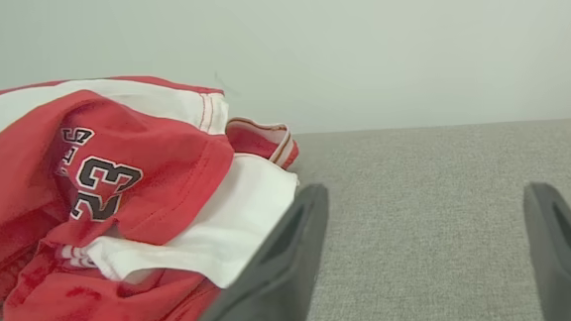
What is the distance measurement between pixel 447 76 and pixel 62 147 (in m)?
0.46

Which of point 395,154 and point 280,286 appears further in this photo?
point 395,154

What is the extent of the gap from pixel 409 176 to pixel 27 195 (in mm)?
243

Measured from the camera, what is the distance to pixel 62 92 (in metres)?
0.32

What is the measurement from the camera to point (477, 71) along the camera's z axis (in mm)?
590

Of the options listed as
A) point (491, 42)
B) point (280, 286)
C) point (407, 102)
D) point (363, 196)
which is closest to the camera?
point (280, 286)

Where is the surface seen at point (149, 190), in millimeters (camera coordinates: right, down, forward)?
(-76, 18, 309)

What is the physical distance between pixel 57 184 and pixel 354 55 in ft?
1.37

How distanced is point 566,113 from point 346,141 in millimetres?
326

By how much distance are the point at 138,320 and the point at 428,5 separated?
1.587 ft

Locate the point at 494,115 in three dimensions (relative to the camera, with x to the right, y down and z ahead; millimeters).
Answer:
(274, -63, 604)

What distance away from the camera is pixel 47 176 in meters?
0.30

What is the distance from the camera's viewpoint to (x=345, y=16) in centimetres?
61.6

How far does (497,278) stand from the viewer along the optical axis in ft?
0.82

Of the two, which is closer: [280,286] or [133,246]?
[280,286]

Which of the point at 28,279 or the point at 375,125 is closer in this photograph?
the point at 28,279

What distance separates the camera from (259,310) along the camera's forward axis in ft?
0.26

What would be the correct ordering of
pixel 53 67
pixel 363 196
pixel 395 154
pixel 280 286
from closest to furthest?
pixel 280 286
pixel 363 196
pixel 395 154
pixel 53 67

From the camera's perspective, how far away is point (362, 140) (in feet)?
1.53

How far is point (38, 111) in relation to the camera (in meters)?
0.30

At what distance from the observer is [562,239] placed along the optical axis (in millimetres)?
80

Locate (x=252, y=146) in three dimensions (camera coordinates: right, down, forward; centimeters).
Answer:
(-2.4, -1.1, 41.0)

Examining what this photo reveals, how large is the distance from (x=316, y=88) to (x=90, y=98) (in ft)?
1.30
